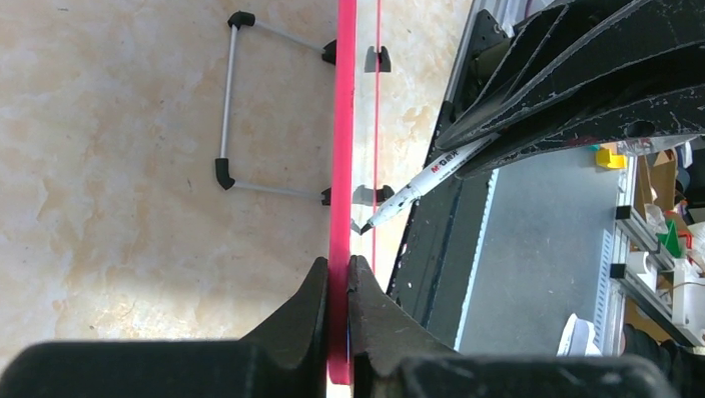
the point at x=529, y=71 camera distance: 18.9 cm
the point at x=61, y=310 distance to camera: 27.1 cm
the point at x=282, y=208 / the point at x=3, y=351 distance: 21.8 cm
